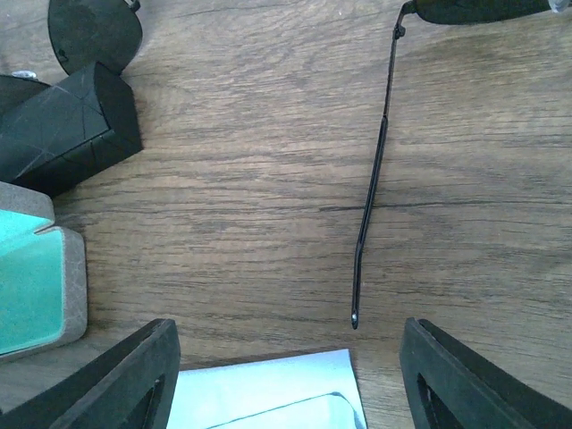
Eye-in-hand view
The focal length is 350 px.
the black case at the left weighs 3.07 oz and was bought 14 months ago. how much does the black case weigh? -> 3.07 oz
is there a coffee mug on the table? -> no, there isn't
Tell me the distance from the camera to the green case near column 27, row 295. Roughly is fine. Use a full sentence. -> The depth of the green case near column 27, row 295 is 219 millimeters.
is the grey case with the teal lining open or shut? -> open
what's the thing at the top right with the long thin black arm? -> a pair of sunglasses
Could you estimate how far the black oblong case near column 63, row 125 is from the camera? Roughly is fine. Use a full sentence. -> In camera coordinates, the black oblong case near column 63, row 125 has a depth of 198 millimeters.
